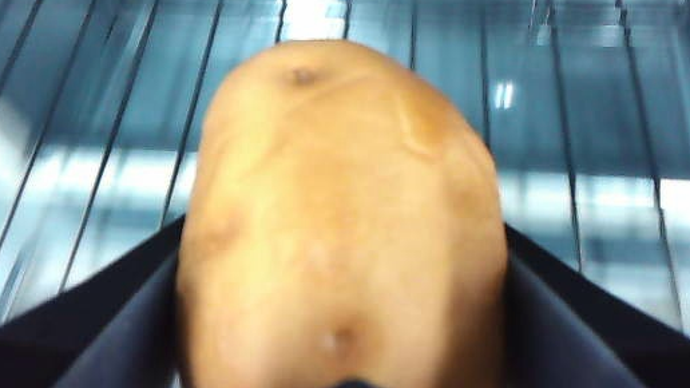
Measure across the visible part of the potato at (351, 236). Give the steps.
Actual size ~ 5.5 cm
Edges: (182, 236), (504, 236)
Size in the image = 504 - 182 = 322 px
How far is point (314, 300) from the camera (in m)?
0.081
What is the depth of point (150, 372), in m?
0.099
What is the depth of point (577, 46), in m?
0.273
